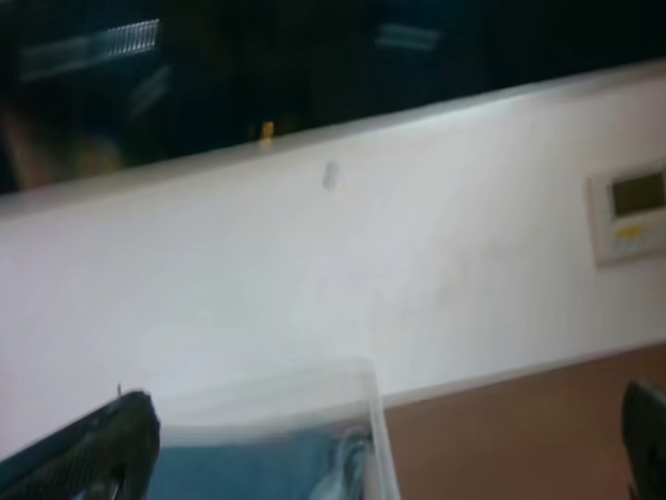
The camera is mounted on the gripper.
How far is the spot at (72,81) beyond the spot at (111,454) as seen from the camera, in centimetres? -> 56.4cm
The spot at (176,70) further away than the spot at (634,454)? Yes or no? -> Yes
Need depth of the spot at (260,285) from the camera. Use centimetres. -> 63.6cm
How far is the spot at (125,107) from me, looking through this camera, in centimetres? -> 64.6cm
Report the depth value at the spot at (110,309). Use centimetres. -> 65.5cm
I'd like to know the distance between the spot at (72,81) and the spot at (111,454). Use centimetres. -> 70.1cm
